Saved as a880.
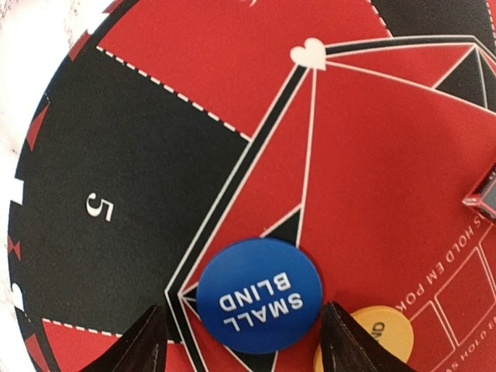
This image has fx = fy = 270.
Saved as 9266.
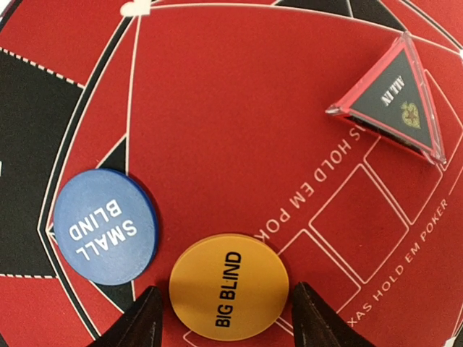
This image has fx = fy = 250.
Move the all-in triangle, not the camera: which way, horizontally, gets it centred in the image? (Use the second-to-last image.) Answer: left
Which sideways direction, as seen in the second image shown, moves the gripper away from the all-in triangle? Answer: left
